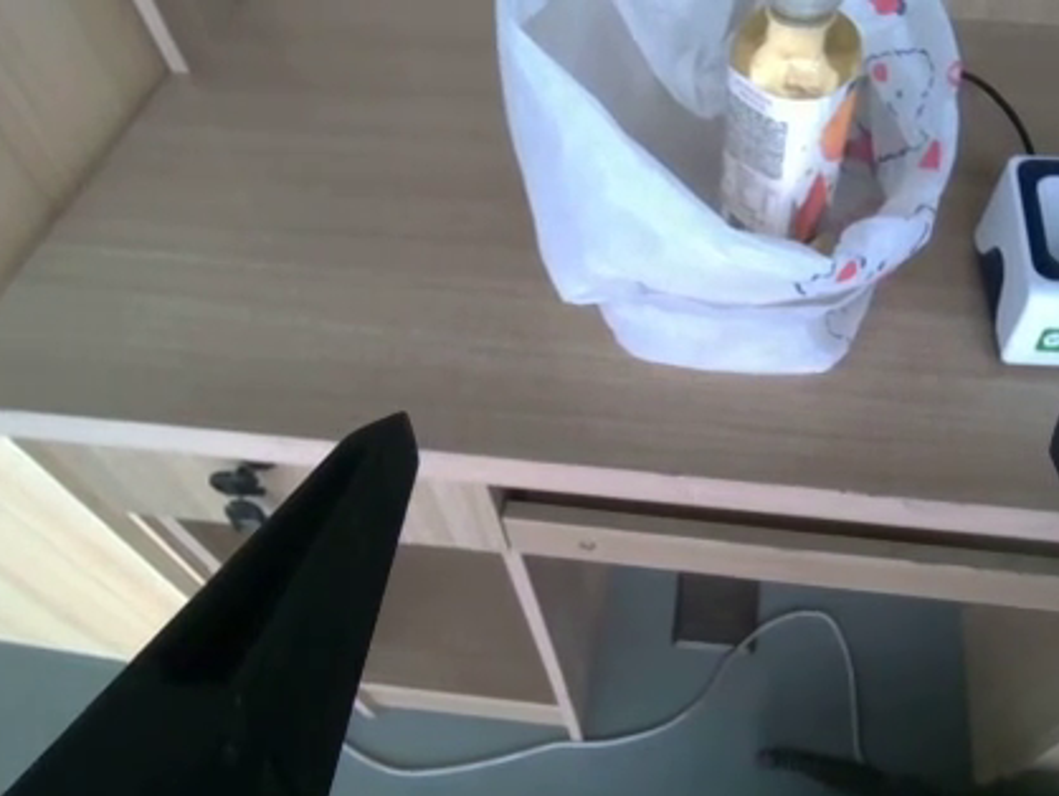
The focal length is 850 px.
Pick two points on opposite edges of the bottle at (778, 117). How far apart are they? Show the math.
Physical size ≈ 6.6 cm
Endpoints: (728, 114), (850, 123)
Apparent size = √((850 - 728)² + (123 - 114)²) = 122 px
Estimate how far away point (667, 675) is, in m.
1.116
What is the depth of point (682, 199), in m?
0.387
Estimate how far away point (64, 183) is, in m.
0.587
